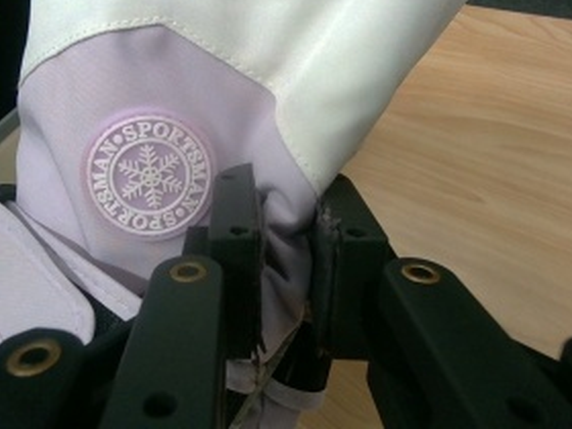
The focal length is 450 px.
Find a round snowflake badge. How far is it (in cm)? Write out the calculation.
Position in the image: (152, 178)
Opposite edges: (121, 230), (177, 118)
Size in the image = √((177 - 121)² + (230 - 118)²) = 125 px
Physical size ≈ 2.8 cm
Depth = focal length × physical size / size in the image = 450 × 2.8 / 125 = 10.1 cm
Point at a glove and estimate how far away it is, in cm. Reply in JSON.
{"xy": [231, 43], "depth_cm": 9.3}
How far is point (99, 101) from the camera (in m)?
0.09
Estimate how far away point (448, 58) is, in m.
0.36
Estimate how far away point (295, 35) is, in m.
0.09
